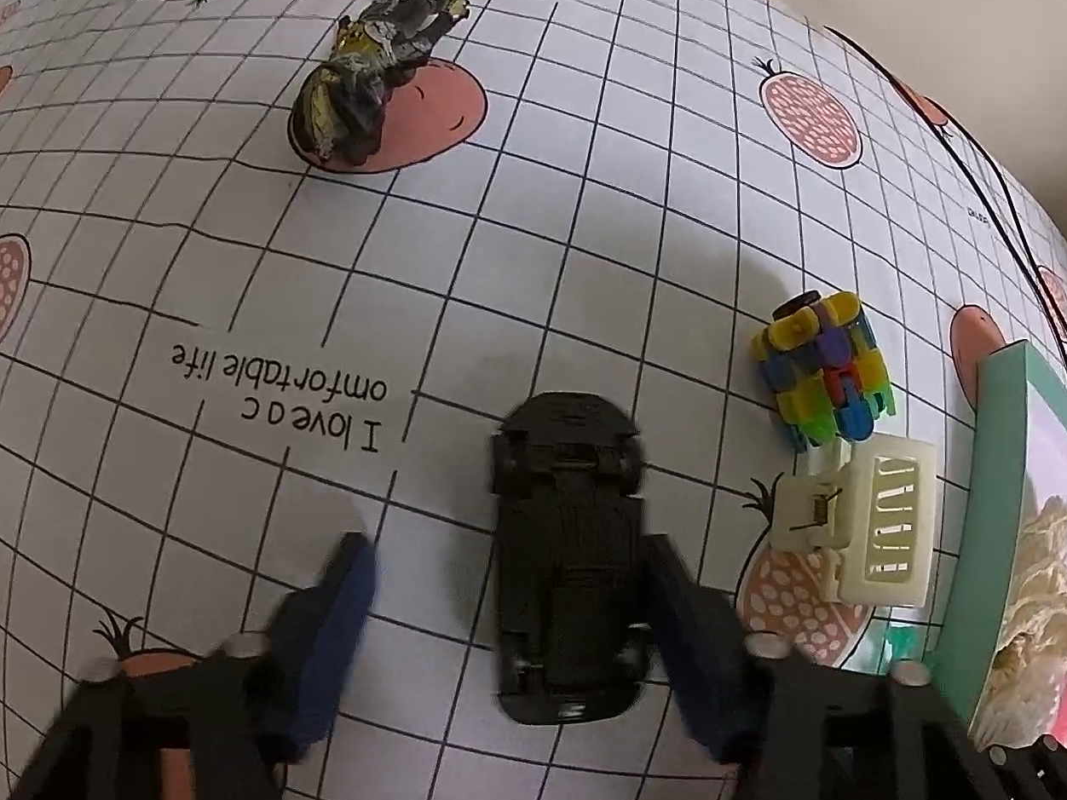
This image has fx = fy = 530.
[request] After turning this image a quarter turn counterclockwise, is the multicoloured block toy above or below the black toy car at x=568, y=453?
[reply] above
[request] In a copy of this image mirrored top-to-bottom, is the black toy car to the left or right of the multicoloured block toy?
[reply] left
